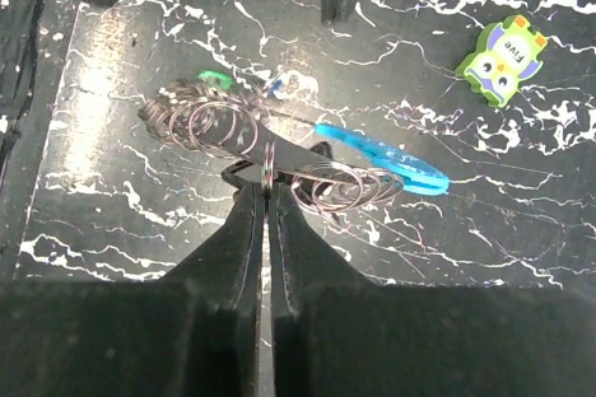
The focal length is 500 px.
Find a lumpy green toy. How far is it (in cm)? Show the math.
Location: (503, 61)
Edges: (473, 89), (530, 29)
Size in pixels = sqrt((530 - 473)^2 + (89 - 29)^2) = 83 px
Actual size ≈ 6.8 cm
Distance = focal length * actual size / size in pixels = 500 * 6.8 / 83 = 41.0 cm
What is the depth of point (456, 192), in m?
0.447
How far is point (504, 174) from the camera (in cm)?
45.0
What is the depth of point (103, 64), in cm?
40.1
